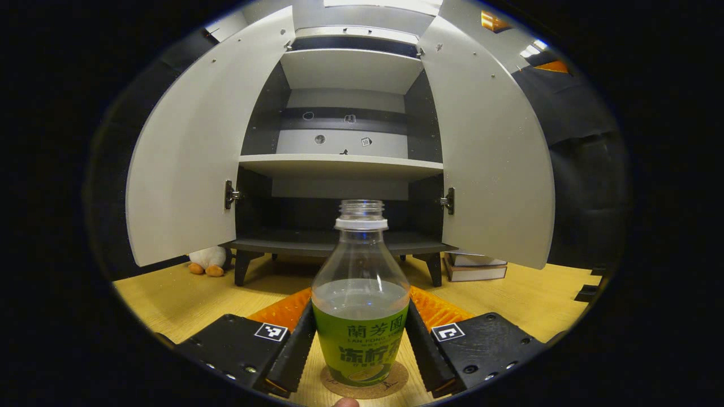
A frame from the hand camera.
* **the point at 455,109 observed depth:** 30.8 cm
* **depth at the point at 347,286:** 9.5 cm
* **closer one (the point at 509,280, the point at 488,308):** the point at 488,308
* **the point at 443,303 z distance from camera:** 10.4 cm
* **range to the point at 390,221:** 62.5 cm
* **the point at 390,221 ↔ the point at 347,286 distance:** 53.9 cm
